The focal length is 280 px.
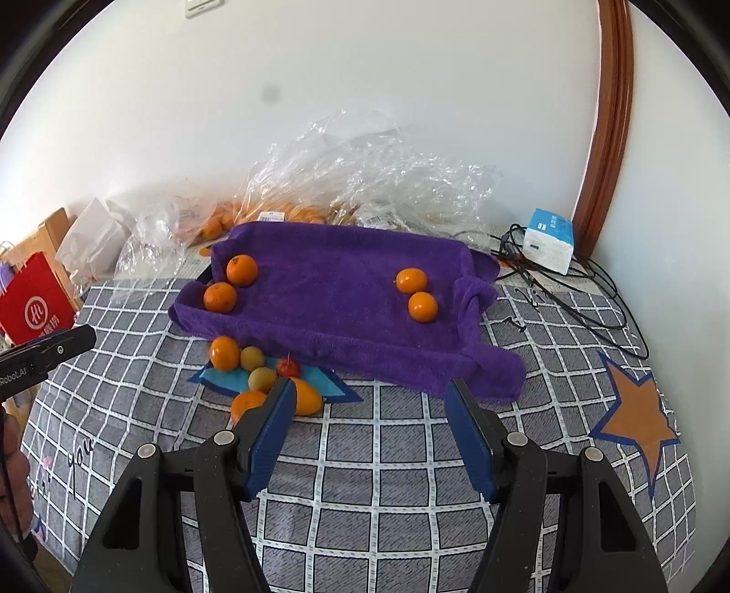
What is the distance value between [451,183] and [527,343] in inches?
10.33

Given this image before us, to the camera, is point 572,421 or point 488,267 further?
point 488,267

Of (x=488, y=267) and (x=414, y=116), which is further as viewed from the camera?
(x=414, y=116)

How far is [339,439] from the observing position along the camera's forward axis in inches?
8.23

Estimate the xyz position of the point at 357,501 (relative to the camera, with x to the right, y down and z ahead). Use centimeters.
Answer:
(-1.0, 13.9, 17.2)

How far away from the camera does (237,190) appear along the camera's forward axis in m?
0.492

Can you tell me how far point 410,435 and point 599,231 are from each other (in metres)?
0.586

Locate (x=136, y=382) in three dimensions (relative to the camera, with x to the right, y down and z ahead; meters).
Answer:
(-0.256, 0.079, 0.222)

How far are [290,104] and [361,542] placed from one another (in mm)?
593

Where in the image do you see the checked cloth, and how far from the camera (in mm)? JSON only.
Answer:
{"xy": [388, 456], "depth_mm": 200}

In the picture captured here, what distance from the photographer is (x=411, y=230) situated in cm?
40.0

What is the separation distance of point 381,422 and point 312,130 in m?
0.384

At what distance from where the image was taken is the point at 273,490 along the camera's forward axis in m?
0.172

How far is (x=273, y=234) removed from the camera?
40.1 centimetres

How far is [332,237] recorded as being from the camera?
15.54 inches

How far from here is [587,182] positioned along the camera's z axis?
0.420 metres

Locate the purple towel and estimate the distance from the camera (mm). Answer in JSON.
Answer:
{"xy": [338, 292], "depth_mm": 334}

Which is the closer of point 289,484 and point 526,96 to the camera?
point 289,484

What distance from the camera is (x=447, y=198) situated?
1.400 ft
